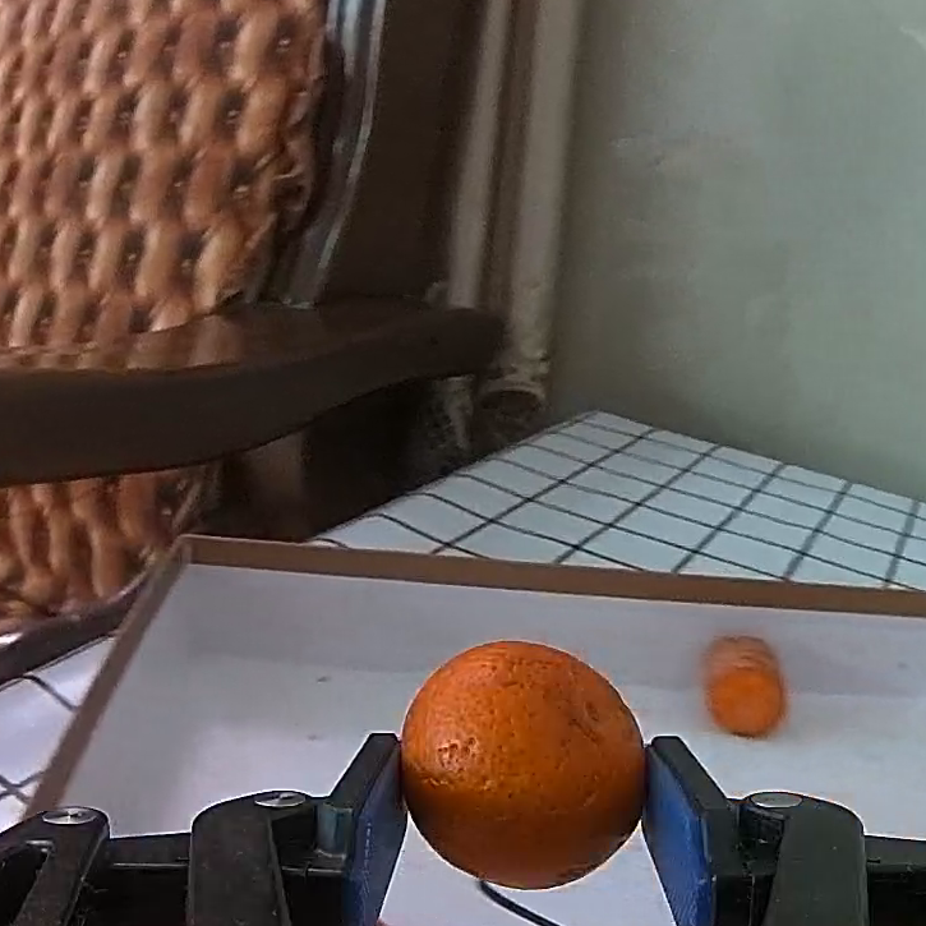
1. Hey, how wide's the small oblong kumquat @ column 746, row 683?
1.2 inches
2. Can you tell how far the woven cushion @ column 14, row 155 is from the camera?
26.3 inches
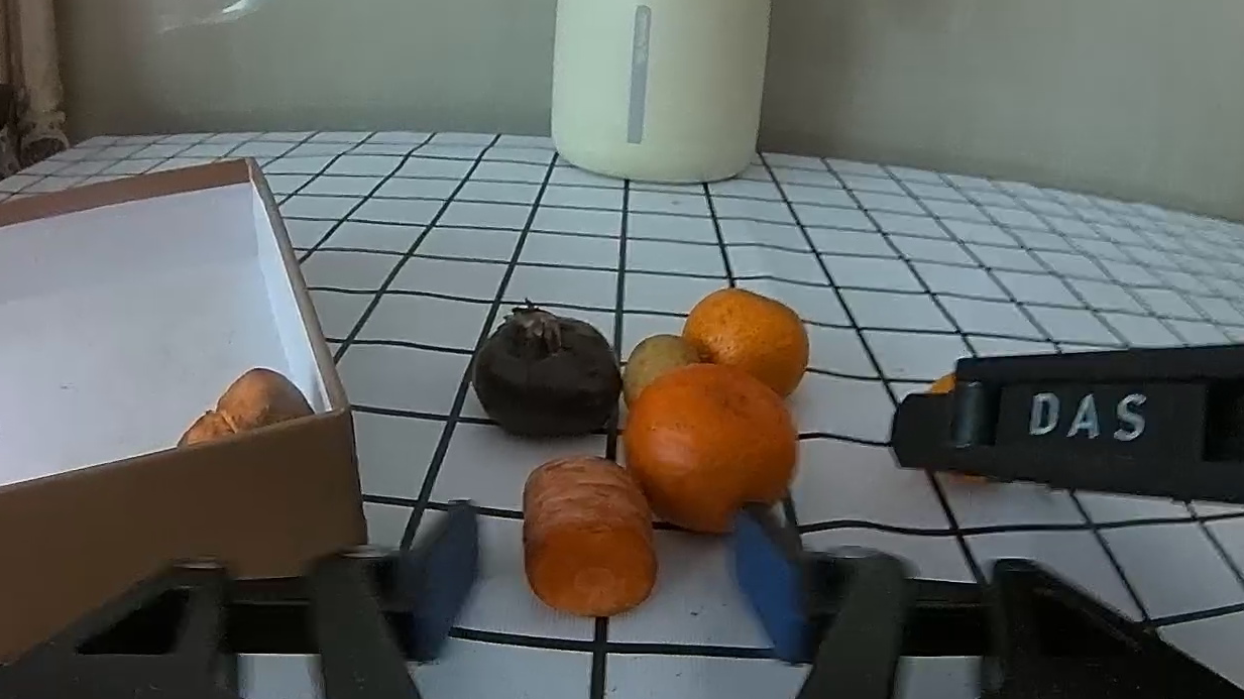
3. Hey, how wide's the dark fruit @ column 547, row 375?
1.7 inches
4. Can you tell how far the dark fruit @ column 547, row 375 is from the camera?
8.1 inches
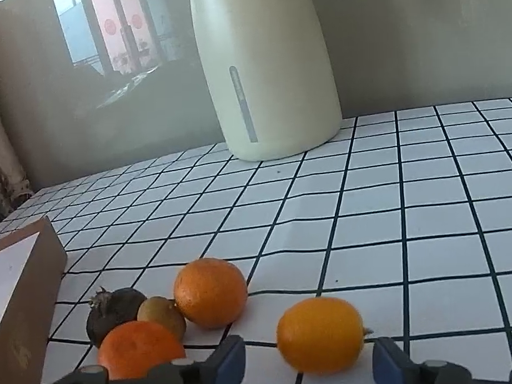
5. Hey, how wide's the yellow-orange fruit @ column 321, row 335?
1.3 inches
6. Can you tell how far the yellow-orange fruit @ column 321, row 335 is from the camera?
5.7 inches
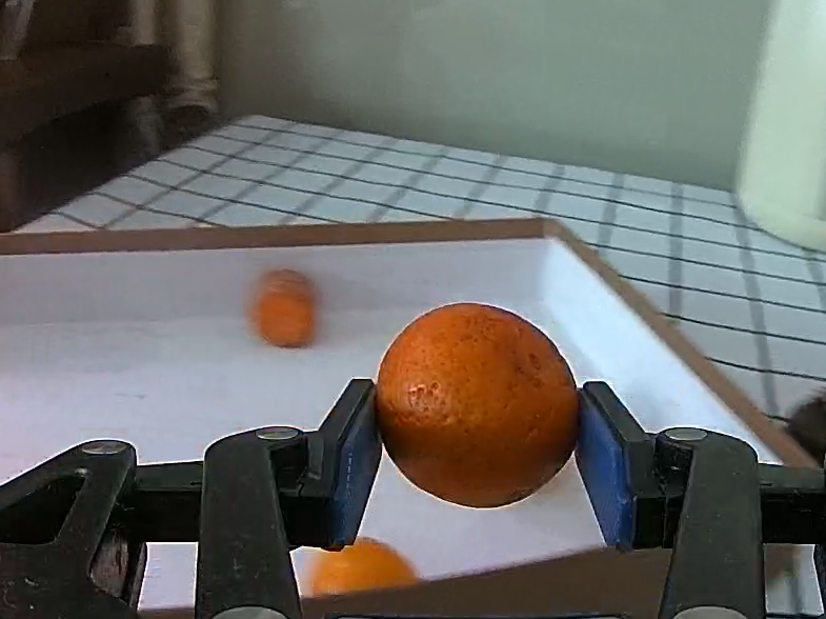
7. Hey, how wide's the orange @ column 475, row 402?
1.4 inches
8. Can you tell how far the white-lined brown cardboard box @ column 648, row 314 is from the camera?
12.3 inches
